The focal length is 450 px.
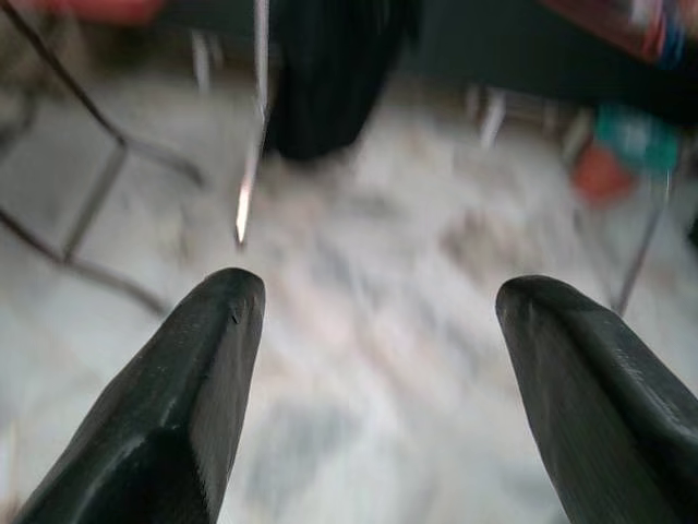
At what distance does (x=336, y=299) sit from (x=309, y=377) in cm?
20.6

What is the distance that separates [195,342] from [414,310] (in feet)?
3.314

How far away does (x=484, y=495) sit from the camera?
82.5cm

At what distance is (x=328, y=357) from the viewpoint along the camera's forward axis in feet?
3.022

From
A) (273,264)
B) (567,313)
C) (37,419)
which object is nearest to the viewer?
(567,313)

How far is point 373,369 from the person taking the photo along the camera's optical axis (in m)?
0.926

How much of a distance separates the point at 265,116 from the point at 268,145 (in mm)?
90

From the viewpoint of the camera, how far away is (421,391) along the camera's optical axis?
36.16 inches

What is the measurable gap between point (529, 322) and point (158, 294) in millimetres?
952

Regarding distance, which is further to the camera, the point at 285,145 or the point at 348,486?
the point at 285,145

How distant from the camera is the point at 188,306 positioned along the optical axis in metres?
0.077

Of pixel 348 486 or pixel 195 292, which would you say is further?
pixel 348 486

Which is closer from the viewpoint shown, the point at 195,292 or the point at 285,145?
the point at 195,292

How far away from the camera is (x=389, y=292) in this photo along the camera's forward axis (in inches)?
42.36

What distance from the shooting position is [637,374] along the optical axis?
0.200 feet

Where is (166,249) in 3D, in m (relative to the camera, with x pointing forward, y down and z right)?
(1.006, -0.032, -0.437)

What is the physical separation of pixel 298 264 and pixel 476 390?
0.498 metres

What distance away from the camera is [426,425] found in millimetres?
876

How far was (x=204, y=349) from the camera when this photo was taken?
0.211 feet

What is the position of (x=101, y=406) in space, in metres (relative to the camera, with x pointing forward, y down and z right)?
(0.059, 0.019, -0.034)

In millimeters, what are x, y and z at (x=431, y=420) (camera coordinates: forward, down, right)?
(883, 317, 152)

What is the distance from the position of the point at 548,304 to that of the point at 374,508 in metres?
0.812

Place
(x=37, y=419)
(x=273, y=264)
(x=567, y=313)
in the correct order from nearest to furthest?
(x=567, y=313) → (x=37, y=419) → (x=273, y=264)
